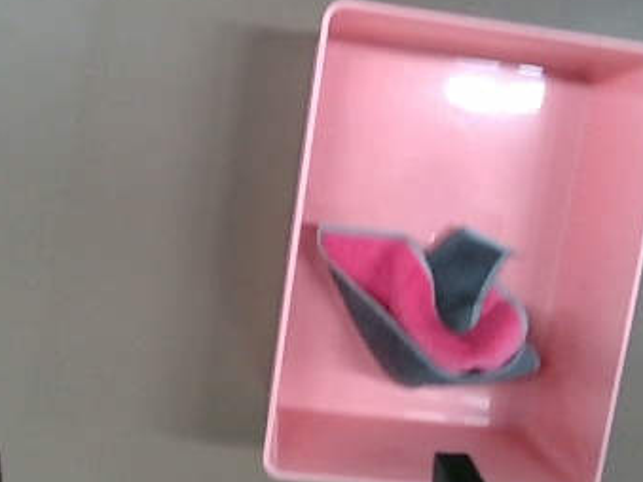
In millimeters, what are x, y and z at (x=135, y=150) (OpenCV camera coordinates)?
(-143, -69, 554)

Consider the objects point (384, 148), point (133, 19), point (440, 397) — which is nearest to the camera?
point (133, 19)

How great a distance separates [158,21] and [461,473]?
47.5cm

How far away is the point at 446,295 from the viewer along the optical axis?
593 mm

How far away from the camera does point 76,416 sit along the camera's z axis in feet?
1.911

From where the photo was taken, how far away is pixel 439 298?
1.939ft

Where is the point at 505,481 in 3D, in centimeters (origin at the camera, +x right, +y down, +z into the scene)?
(13.1, 17.2, 54.6)

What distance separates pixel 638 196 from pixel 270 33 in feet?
0.953

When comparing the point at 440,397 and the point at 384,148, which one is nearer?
the point at 384,148

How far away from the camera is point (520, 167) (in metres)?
0.600

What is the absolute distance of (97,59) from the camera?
0.538 meters

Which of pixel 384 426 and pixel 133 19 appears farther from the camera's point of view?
pixel 384 426

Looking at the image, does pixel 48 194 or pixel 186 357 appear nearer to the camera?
pixel 48 194

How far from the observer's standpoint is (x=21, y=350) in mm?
567

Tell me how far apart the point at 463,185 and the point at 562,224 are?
0.295 ft

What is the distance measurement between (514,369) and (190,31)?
0.368 meters

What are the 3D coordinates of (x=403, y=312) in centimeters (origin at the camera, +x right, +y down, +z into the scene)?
(6.0, 5.3, 55.9)

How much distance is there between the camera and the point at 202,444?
60.1cm

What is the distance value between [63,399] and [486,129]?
0.399 m

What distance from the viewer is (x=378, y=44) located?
0.564 metres

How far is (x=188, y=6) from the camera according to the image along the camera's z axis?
0.541 meters

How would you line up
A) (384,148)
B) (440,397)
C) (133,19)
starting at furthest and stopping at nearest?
(440,397) → (384,148) → (133,19)

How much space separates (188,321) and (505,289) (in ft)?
0.851
